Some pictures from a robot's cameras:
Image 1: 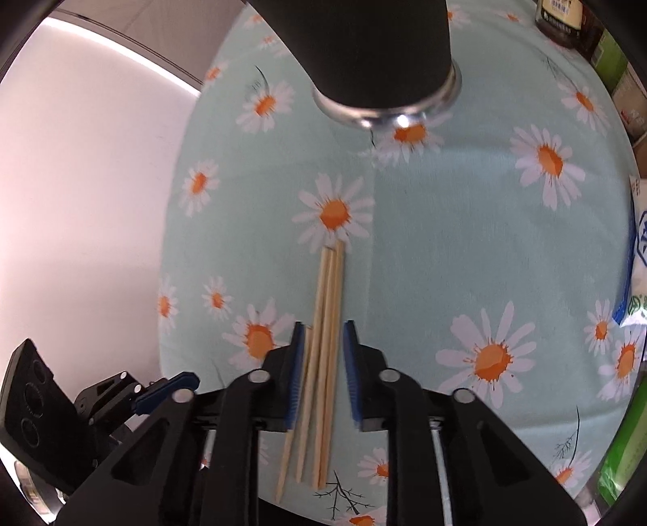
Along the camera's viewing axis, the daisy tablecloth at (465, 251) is 12 centimeters out.
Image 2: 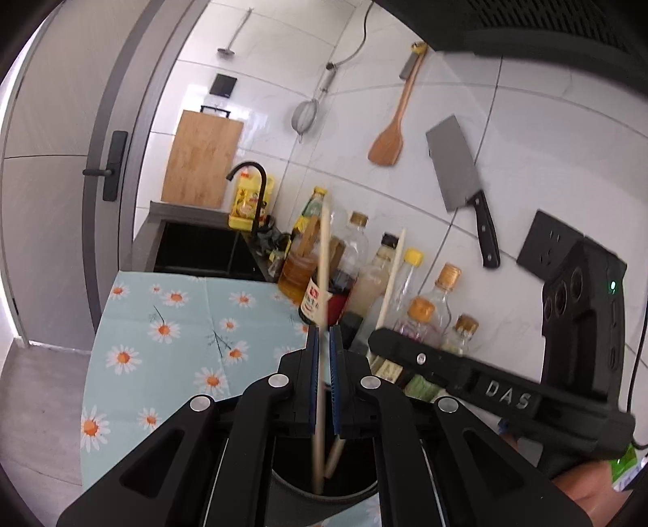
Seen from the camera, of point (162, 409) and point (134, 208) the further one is point (134, 208).
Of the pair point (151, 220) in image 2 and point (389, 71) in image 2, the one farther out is point (151, 220) in image 2.
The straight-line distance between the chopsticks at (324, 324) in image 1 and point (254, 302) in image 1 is 6 centimeters.
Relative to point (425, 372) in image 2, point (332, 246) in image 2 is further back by 37 centimeters.
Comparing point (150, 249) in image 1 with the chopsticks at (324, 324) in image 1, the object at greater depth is point (150, 249) in image 1.
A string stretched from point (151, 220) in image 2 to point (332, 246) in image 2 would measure 71 centimeters.
